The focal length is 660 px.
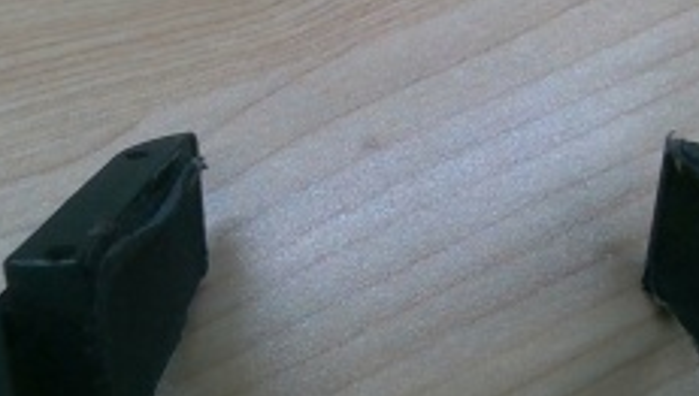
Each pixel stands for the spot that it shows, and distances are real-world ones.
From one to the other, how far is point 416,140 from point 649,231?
0.146 ft

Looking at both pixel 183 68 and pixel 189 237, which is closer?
pixel 189 237

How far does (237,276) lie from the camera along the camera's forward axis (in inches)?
4.42

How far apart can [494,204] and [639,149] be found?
0.097ft

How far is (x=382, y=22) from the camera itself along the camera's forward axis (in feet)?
0.42

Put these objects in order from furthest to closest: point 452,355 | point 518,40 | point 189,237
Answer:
point 518,40
point 452,355
point 189,237

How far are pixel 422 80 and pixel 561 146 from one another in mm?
29

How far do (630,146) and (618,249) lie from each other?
0.065 feet

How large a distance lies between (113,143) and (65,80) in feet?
0.06

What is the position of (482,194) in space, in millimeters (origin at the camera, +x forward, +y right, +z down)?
(118, 24, -1)

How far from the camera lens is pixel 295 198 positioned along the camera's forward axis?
0.12 m

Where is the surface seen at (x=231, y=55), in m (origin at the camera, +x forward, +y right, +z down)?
(0.126, -0.023, -0.028)

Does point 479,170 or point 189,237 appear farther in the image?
point 479,170

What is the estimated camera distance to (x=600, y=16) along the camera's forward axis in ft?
0.43

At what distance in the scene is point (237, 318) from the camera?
0.360ft

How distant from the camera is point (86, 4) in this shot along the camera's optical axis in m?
0.13

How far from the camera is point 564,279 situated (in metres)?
0.11

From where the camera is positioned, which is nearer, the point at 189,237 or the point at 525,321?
the point at 189,237

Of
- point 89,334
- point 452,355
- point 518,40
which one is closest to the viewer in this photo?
point 89,334

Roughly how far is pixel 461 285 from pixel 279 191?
35 millimetres

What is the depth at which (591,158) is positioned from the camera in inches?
4.70

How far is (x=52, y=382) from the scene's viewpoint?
0.07 metres

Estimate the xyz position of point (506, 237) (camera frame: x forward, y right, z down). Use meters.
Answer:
(0.115, 0.027, 0.007)
